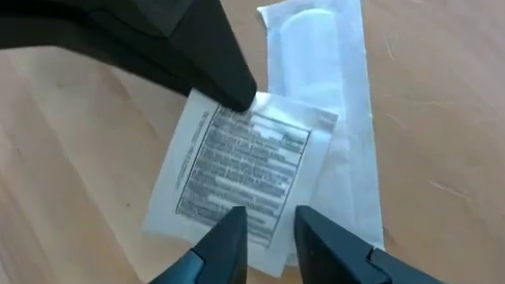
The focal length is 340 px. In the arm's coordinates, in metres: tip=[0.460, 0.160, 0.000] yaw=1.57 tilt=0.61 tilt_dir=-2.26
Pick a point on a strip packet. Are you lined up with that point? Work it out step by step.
Strip packet: pixel (318, 45)
Spot straight below the gripper: (281, 223)
Gap right in the image ~ 0.012 m
Gap up in the image ~ 0.058 m
Image right, in the arm's axes = (cos(yaw), sin(yaw)) = (cos(1.57), sin(1.57)) = (0.001, 1.000)
Image up, in the arm's axes = (-sin(yaw), cos(yaw)) = (-1.000, 0.001)
Move = gap right * image right + gap up * image up = 0.012 * (0.001, 1.000) + 0.058 * (-1.000, 0.001) = (-0.058, 0.012) m
Target = tip + move = (0.460, 0.160) + (-0.058, 0.012) = (0.402, 0.172) m
Length of the move = sqrt((-0.058)**2 + 0.012**2) = 0.059 m
Lined up (within 0.02 m)? 0.059 >= 0.02, so no
